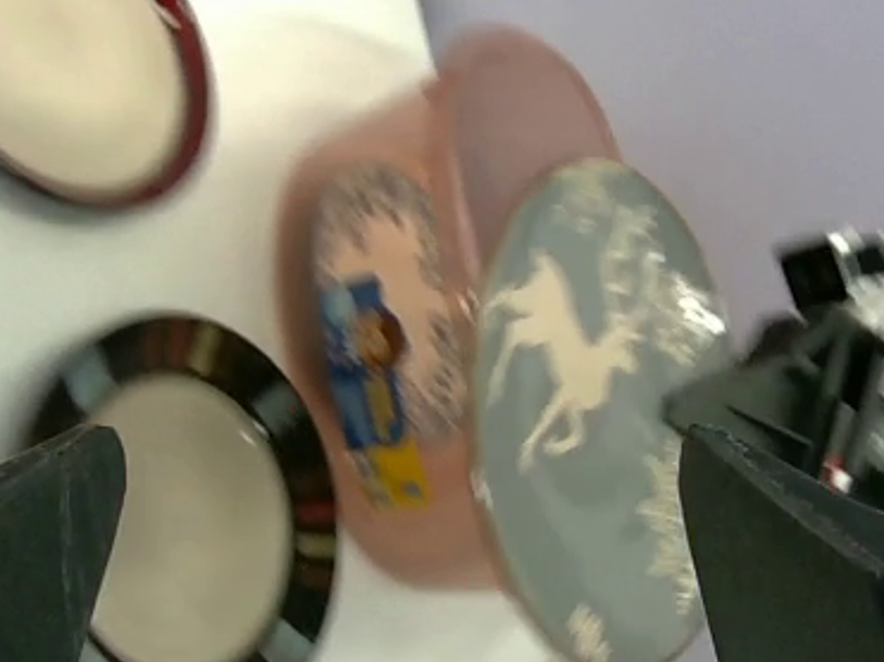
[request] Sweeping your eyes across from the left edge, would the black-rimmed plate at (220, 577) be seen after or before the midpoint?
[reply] before
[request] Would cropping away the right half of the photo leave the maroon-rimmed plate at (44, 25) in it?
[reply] yes
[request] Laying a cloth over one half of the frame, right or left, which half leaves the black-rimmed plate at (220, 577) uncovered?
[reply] right
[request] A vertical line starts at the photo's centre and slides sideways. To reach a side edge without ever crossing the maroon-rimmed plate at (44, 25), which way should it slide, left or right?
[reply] right
